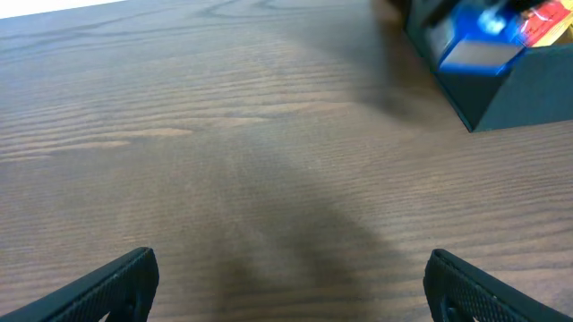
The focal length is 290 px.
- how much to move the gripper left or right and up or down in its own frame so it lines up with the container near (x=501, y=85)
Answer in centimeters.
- It's 16.2 centimeters right and 2.8 centimeters up.
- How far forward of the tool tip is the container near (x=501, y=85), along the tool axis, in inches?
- Still 5.9 inches.
